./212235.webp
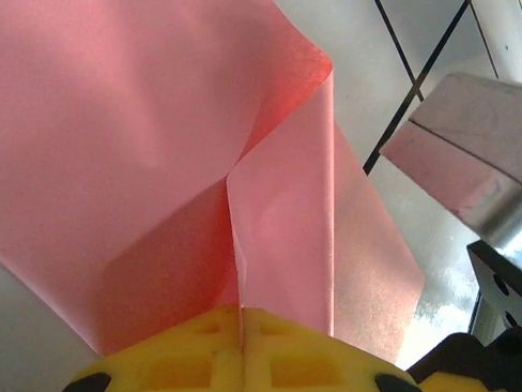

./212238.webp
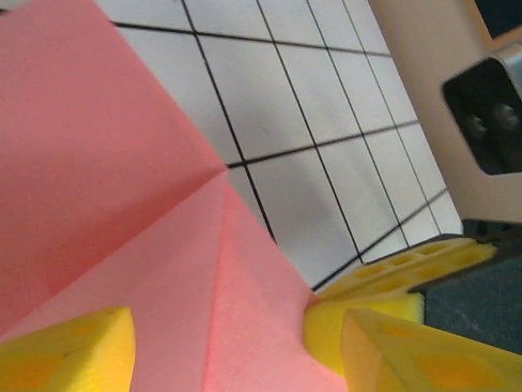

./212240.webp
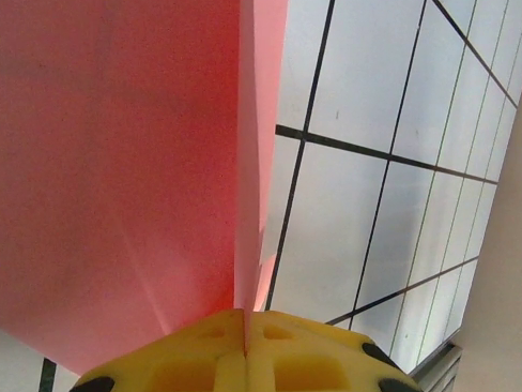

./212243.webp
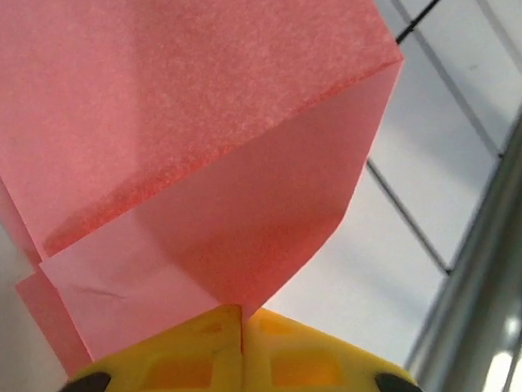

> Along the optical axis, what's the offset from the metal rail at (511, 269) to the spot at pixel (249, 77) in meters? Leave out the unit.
-0.148
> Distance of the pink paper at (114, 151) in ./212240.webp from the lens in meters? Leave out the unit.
0.110
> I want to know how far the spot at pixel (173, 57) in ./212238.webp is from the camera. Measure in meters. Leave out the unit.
0.271
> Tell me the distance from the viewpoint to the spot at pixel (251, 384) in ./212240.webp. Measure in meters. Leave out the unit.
0.063
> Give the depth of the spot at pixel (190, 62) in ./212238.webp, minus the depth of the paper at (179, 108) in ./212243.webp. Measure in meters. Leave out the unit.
0.176
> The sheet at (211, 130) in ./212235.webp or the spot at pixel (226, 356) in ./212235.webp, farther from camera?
sheet at (211, 130) in ./212235.webp
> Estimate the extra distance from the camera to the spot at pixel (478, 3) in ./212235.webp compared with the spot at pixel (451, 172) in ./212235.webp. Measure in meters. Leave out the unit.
0.176
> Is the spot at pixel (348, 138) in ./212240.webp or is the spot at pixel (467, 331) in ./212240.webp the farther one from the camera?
spot at pixel (467, 331) in ./212240.webp
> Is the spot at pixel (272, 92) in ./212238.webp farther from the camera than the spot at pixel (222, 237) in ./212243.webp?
Yes.
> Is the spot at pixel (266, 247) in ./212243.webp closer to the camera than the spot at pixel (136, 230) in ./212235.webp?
No.
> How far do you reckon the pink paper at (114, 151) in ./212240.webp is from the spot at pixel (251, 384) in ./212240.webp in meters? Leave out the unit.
0.071
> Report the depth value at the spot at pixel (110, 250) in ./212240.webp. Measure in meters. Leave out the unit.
0.116
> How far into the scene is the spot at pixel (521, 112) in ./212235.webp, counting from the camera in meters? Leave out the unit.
0.069
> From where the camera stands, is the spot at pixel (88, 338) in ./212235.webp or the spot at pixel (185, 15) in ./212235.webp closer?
spot at pixel (88, 338) in ./212235.webp
